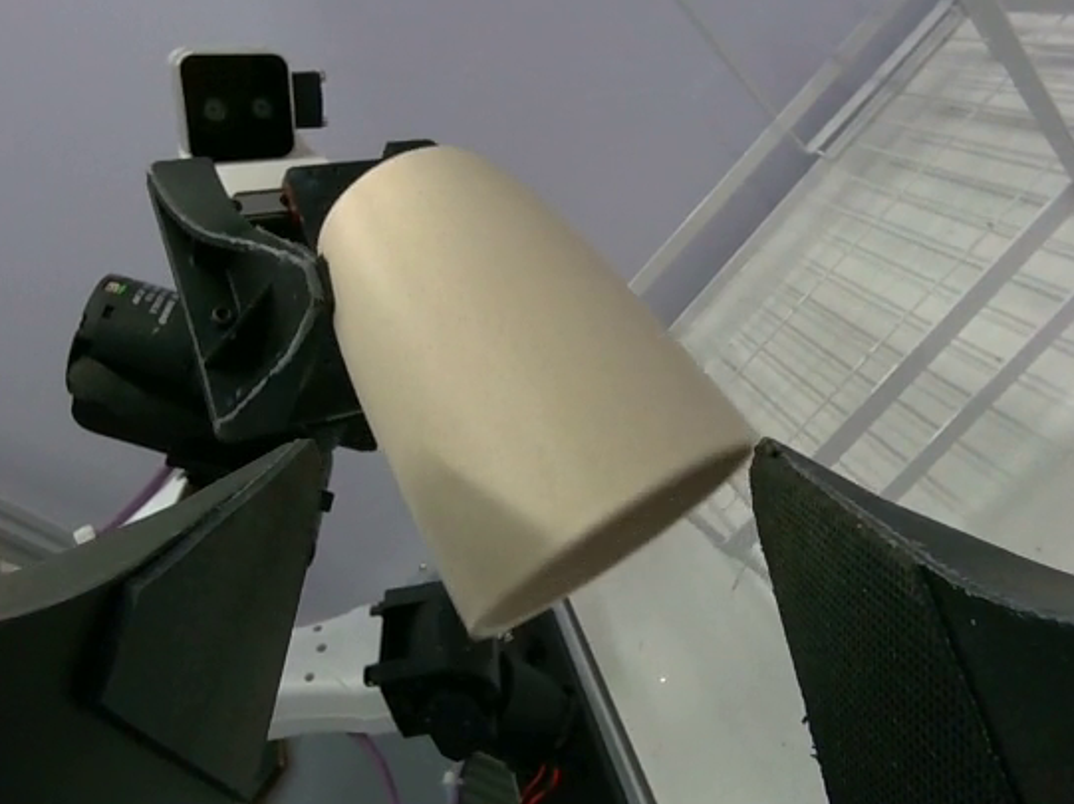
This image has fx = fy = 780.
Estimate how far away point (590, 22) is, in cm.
63.3
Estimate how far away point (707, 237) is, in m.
0.730
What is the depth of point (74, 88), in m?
0.561
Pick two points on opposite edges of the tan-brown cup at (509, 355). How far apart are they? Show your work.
Real size ~ 6.5 cm
Edges: (380, 442), (623, 280)
Apparent size = sqrt((623 - 380)**2 + (442 - 280)**2) = 292 px
